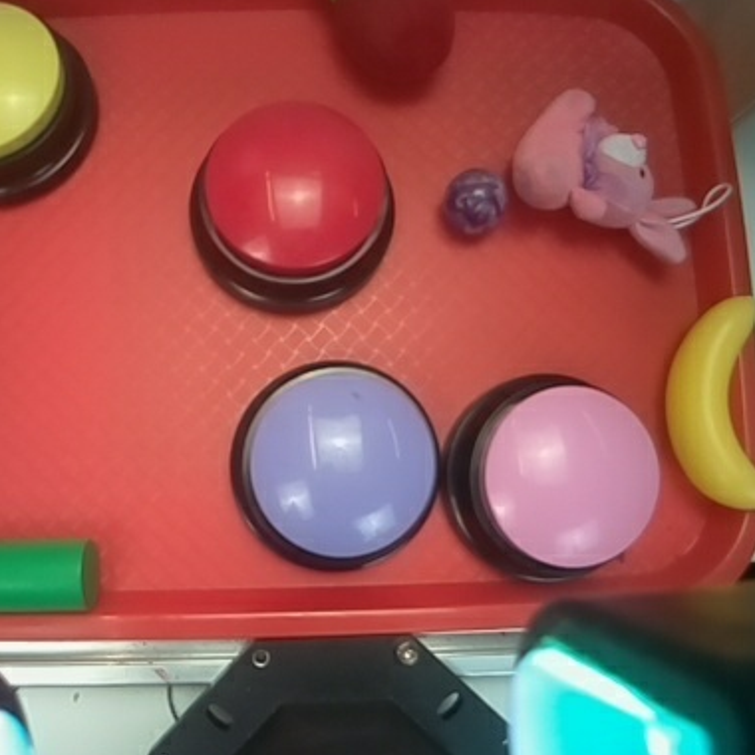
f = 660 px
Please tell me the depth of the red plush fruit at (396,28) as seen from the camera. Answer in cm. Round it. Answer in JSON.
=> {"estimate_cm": 26}
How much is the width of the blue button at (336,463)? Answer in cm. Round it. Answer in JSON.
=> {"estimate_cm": 8}
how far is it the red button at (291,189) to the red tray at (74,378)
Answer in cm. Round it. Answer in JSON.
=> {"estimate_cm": 12}
